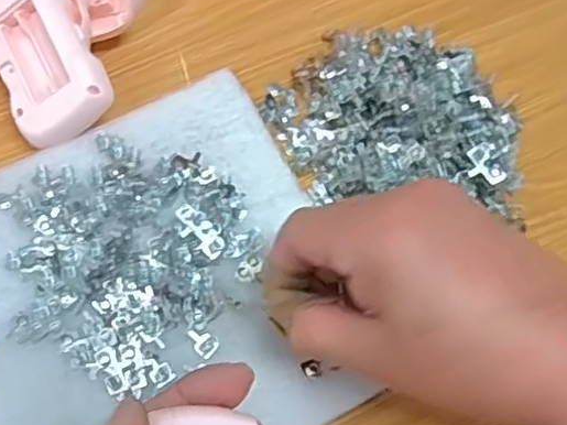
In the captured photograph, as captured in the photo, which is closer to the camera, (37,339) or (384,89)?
(37,339)

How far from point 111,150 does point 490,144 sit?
0.20m

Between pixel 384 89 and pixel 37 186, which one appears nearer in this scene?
pixel 37 186

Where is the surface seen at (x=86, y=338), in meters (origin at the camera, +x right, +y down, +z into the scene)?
(-0.089, 0.057, 0.287)

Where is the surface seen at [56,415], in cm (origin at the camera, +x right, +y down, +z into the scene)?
(-9.8, 8.9, 27.1)

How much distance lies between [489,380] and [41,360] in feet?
0.59

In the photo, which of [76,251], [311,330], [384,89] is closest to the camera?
[311,330]

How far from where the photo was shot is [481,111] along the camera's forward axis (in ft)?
1.25

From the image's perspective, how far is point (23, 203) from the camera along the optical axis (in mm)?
311

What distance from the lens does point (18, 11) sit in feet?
1.09

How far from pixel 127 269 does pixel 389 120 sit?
0.16 m

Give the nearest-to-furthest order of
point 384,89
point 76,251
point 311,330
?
point 311,330 → point 76,251 → point 384,89

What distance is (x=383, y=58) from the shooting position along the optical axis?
15.80 inches

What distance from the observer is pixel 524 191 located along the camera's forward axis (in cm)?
39.3

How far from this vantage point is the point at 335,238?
0.25 m

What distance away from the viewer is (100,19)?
1.170 feet

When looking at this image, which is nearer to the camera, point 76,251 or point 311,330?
point 311,330

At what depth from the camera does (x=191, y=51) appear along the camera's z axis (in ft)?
1.28

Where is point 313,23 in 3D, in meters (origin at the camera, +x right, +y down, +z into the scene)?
(0.015, -0.113, 0.421)

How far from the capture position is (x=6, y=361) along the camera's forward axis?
0.28 metres

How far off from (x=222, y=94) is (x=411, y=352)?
186 millimetres

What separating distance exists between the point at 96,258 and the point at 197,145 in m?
0.08

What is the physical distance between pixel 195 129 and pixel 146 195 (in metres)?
0.05
